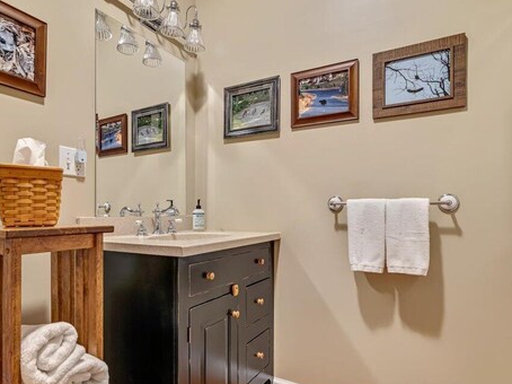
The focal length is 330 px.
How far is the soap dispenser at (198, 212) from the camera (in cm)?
201.4
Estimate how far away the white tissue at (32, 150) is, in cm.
93.4
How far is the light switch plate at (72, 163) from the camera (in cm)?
141.3
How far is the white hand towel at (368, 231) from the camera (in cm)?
150.7
